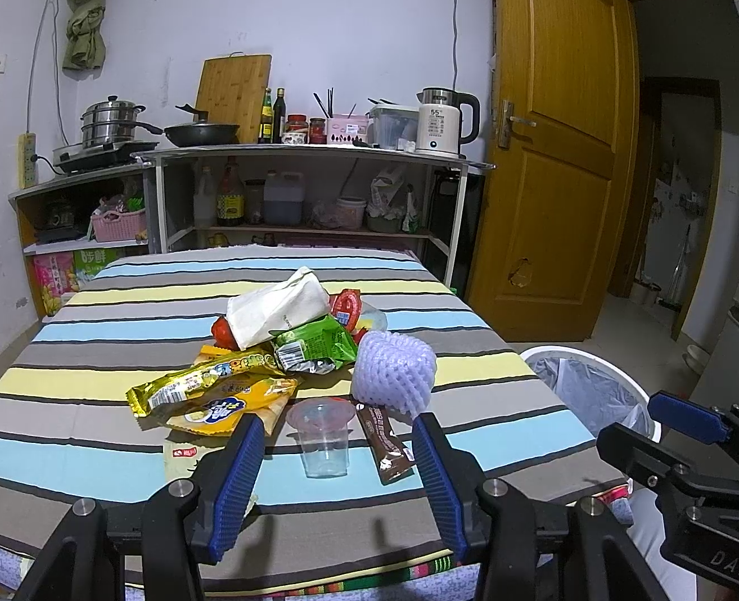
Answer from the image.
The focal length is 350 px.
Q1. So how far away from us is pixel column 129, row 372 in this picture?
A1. 26.1 centimeters

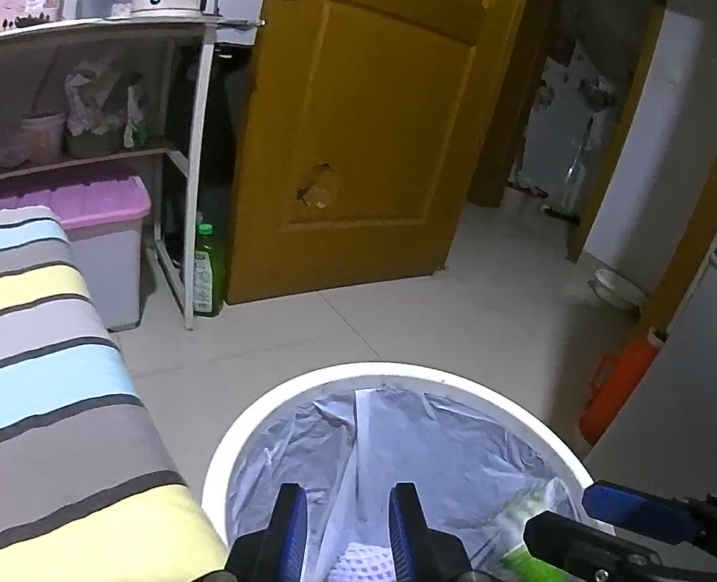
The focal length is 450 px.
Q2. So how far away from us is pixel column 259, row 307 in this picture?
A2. 120.7 centimeters

